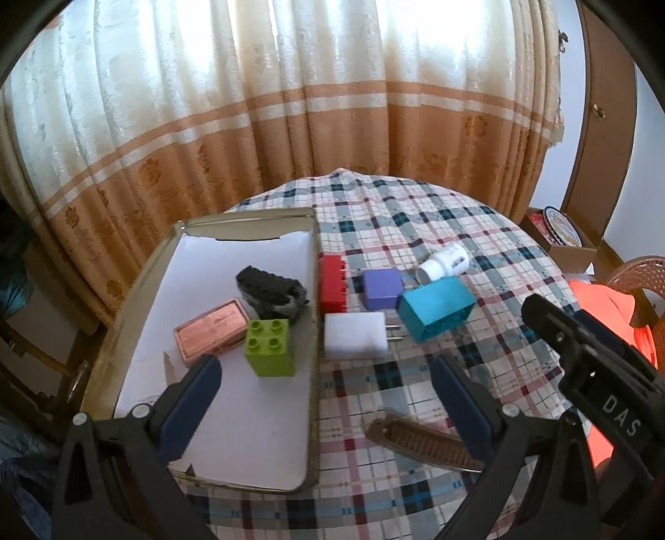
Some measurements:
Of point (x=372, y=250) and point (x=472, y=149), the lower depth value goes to point (x=372, y=250).
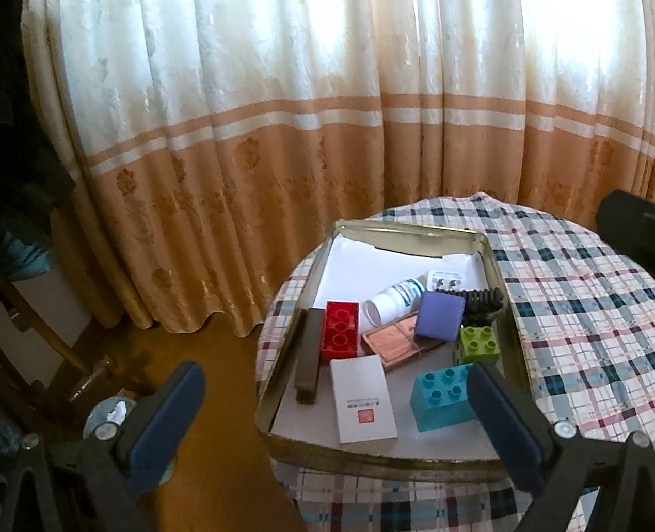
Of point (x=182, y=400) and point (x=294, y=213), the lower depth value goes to point (x=182, y=400).
